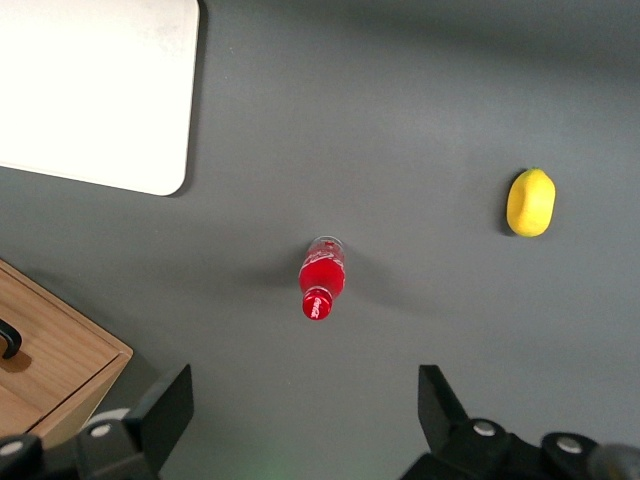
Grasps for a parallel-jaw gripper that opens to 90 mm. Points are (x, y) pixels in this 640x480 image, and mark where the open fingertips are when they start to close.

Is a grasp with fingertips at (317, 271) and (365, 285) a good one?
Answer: No

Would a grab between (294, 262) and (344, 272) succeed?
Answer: No

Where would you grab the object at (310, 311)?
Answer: [[293, 290], [342, 300]]

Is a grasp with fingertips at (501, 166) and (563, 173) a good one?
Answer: No

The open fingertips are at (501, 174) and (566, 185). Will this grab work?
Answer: Yes

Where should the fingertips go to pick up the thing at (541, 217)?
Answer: [[496, 198], [558, 204]]

